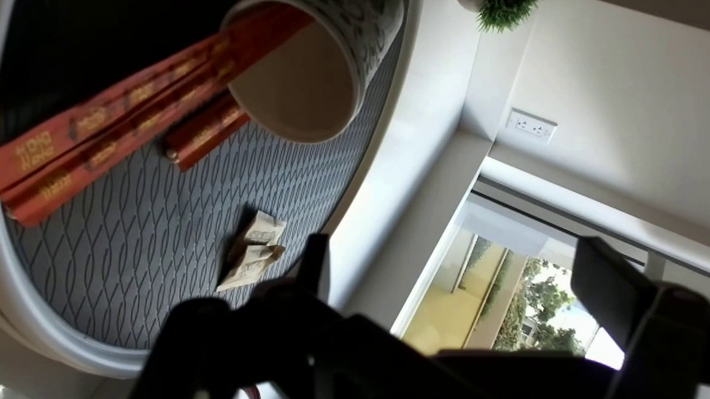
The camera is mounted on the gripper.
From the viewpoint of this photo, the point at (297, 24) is 295 millimetres away.
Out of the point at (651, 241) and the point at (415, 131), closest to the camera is the point at (415, 131).
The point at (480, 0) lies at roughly 627 millimetres from the camera.
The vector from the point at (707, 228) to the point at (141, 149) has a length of 1265 millimetres.
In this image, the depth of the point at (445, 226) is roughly 1017 millimetres.
